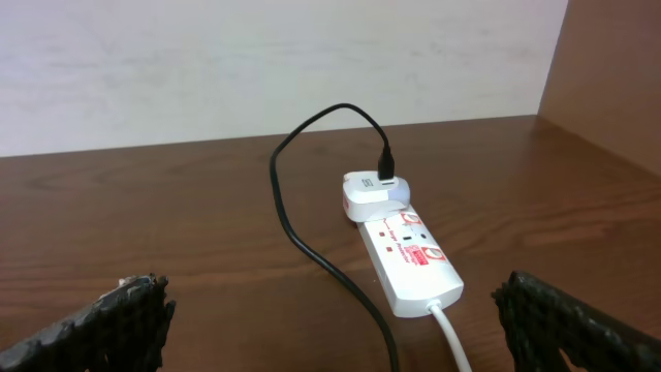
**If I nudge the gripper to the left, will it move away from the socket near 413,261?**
yes

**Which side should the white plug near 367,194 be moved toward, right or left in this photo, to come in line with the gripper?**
left

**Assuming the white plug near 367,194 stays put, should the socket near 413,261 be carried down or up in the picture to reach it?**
up

